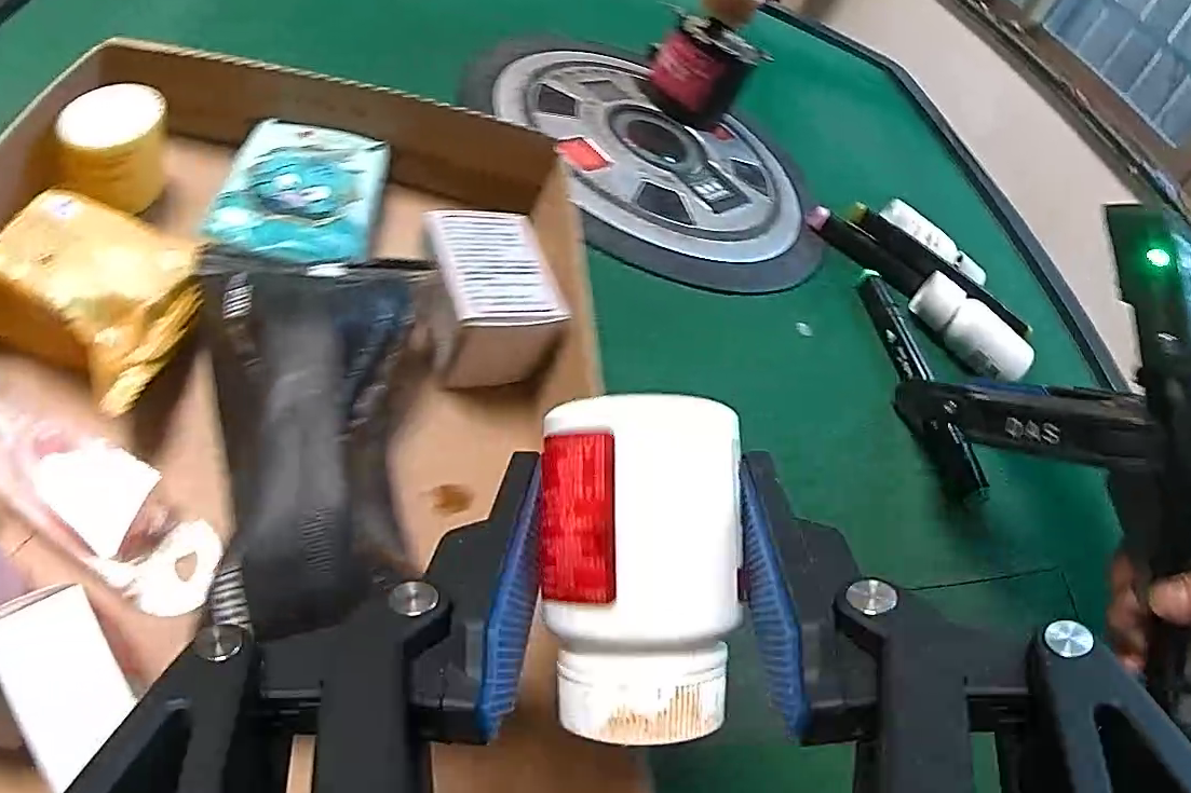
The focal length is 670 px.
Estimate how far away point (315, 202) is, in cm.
19.8
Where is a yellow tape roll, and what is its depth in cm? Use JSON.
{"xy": [108, 142], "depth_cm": 15.7}
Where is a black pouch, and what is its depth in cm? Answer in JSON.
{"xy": [299, 435], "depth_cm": 12.0}
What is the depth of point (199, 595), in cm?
12.4
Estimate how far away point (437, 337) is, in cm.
19.4
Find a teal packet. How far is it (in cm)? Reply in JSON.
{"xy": [295, 202], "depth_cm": 19.4}
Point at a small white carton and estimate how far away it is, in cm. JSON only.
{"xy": [498, 295], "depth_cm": 19.2}
